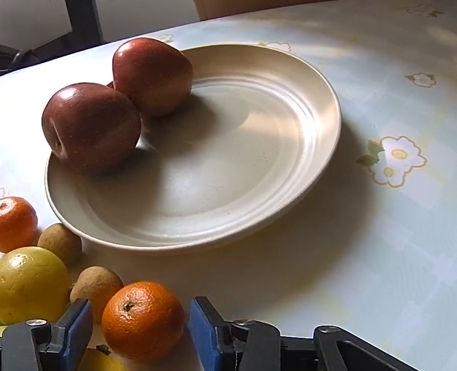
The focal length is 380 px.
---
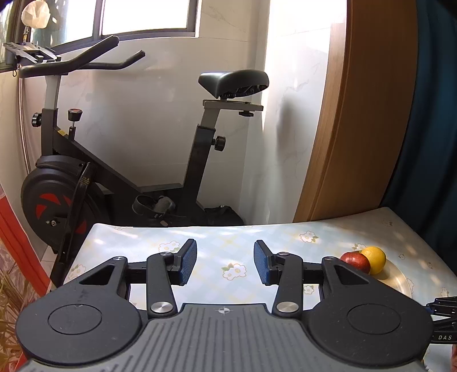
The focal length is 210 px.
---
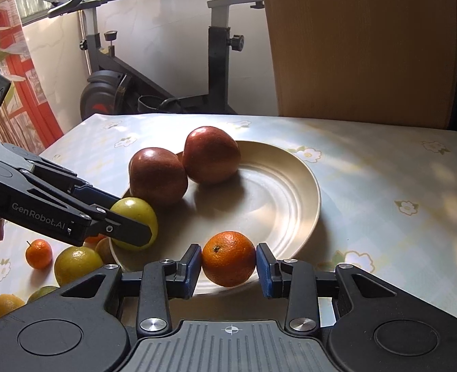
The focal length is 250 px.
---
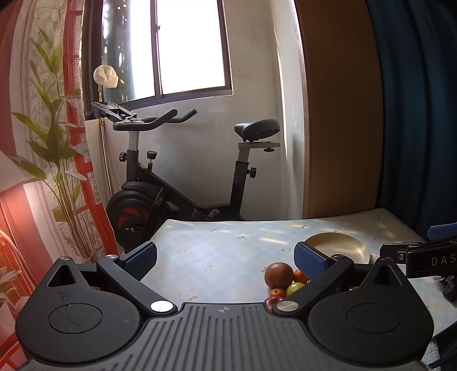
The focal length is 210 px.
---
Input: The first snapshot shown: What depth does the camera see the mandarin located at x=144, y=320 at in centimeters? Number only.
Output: 15.0
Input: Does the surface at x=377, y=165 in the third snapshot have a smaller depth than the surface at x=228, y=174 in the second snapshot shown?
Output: Yes.
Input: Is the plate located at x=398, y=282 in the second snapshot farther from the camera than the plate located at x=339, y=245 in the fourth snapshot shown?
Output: No.
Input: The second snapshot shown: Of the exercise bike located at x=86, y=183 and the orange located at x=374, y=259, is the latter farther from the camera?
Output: No.
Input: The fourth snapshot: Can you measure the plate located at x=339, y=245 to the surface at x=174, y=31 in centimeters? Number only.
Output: 155.9
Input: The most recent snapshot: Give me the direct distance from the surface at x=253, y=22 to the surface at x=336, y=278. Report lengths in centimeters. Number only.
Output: 141.5
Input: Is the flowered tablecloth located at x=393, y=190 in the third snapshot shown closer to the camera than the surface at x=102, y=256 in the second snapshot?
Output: Yes.
